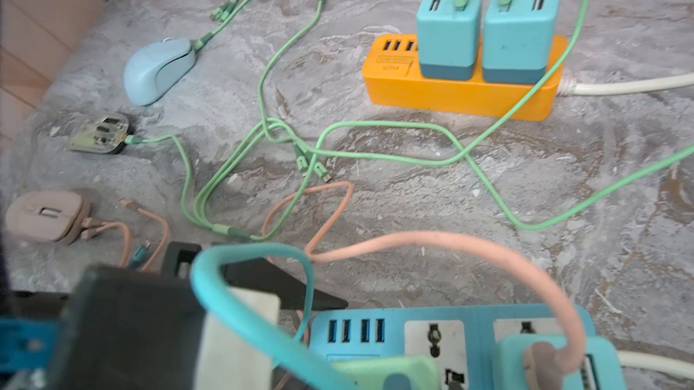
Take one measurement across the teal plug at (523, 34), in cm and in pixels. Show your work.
Actual size ≈ 4.1 cm
Endpoints: (484, 32), (553, 37)
Size in pixels = √((553 − 484)² + (37 − 32)²) = 69 px
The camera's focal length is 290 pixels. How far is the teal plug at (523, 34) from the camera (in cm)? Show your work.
Distance = focal length × actual size / size in pixels = 290 × 4.1 / 69 = 17.2 cm
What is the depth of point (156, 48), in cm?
37.8
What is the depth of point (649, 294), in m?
0.172
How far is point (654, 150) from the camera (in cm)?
19.9
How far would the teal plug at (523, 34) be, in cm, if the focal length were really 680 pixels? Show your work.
Distance = focal length × actual size / size in pixels = 680 × 4.1 / 69 = 40.4 cm
